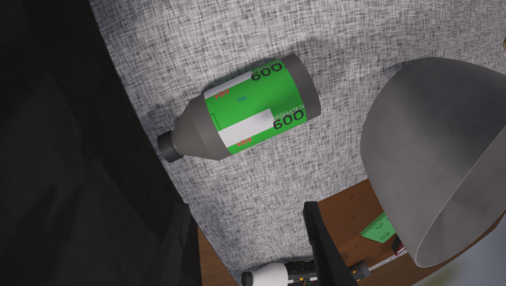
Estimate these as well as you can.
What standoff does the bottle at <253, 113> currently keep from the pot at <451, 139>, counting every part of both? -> 88 millimetres
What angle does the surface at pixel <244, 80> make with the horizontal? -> 78 deg
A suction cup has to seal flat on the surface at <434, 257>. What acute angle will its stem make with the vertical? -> 90 deg
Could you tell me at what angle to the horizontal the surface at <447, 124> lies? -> 88 deg
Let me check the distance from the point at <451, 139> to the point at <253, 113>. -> 178 millimetres
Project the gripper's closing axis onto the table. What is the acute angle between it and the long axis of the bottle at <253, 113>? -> 22 deg
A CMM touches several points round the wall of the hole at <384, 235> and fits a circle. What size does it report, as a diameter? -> 26 millimetres
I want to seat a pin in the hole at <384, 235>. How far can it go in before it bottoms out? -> 4 millimetres
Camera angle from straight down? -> 35 deg
